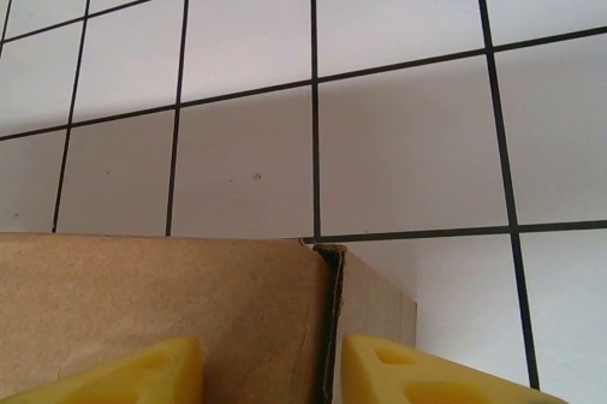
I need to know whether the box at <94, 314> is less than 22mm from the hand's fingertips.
no
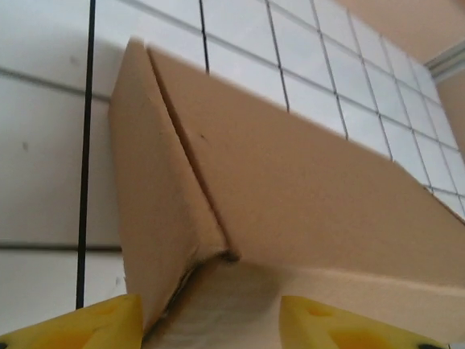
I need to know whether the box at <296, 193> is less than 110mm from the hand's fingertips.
yes
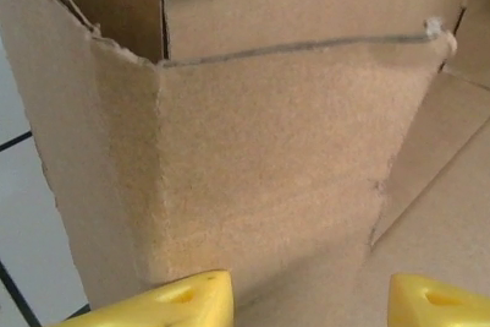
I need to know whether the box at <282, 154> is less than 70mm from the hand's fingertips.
yes
